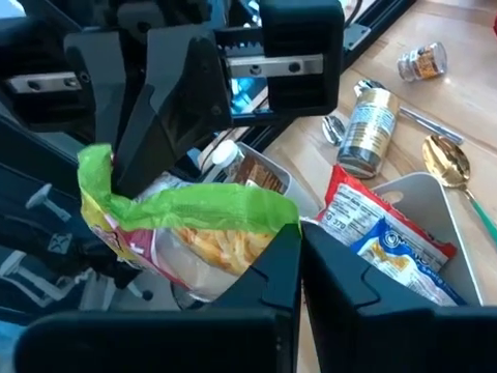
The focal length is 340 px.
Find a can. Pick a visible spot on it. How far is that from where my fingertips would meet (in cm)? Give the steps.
Where the fingertips would meet: pixel (307, 242), depth ≈ 10.9 cm
Can: pixel (362, 150), depth ≈ 42.3 cm
Ahead = object depth − fingertip depth = 42.3 − 10.9 = 31.4 cm
Right of the fingertips ≈ 9.9 cm
Down from the fingertips ≈ -6.0 cm
Total distance = √(ahead² + right² + down²) = √(31.4² + 9.9² + (-6.0)²) = 33.5 cm
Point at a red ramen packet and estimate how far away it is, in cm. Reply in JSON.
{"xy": [355, 208], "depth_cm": 31.4}
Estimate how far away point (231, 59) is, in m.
0.172
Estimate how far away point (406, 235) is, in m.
0.319
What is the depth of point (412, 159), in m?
0.428
